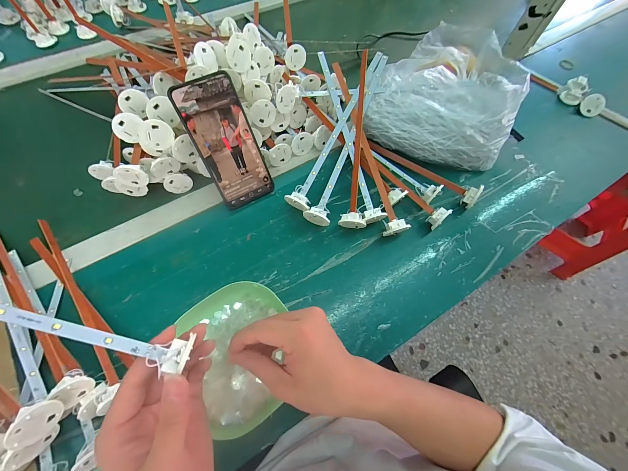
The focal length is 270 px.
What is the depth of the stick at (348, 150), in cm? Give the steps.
Edges: (376, 52), (375, 221)
Actual size across the line of sight ≈ 25.5 cm
Apparent size = √((376 − 375)² + (221 − 52)²) = 169 px
Distance = focal length × actual size / apparent size = 270 × 25.5 / 169 = 40.7 cm
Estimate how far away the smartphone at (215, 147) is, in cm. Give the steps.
Edges: (195, 79), (252, 201)
Actual size across the line of sight ≈ 18.3 cm
Apparent size = √((252 − 195)² + (201 − 79)²) = 135 px
Distance = focal length × actual size / apparent size = 270 × 18.3 / 135 = 36.6 cm
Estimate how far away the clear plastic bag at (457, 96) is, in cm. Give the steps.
Edges: (480, 27), (422, 161)
Actual size across the line of sight ≈ 24.5 cm
Apparent size = √((480 − 422)² + (161 − 27)²) = 146 px
Distance = focal length × actual size / apparent size = 270 × 24.5 / 146 = 45.3 cm
